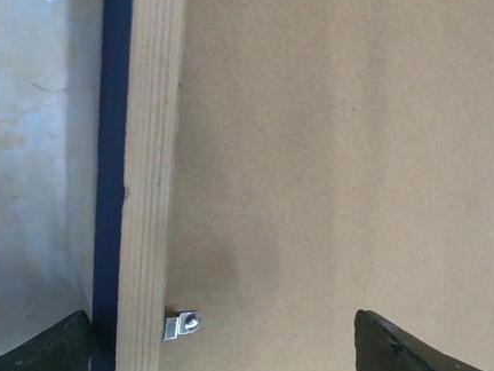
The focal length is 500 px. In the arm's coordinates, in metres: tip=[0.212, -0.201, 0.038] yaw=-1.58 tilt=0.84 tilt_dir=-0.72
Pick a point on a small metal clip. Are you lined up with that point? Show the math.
Small metal clip: at (183, 323)
Spot straight below the gripper: (184, 303)
Gap right in the image ≈ -0.001 m
Gap up in the image ≈ -0.007 m
Image right, in the arm's axes = (cos(yaw), sin(yaw)) = (cos(-1.58), sin(-1.58)) = (-0.009, -1.000)
Image up, in the arm's axes = (-sin(yaw), cos(yaw)) = (1.000, -0.009)
Move = gap right · image right + gap up · image up = -0.001 · (-0.009, -1.000) + (-0.007) · (1.000, -0.009) = (-0.007, 0.001) m
Target = tip + move = (0.212, -0.201) + (-0.007, 0.001) = (0.205, -0.200) m
Distance to move = √((-0.007)² + 0.001²) = 0.007 m
Lined up (within 0.02 m)? 0.007 < 0.02, so yes
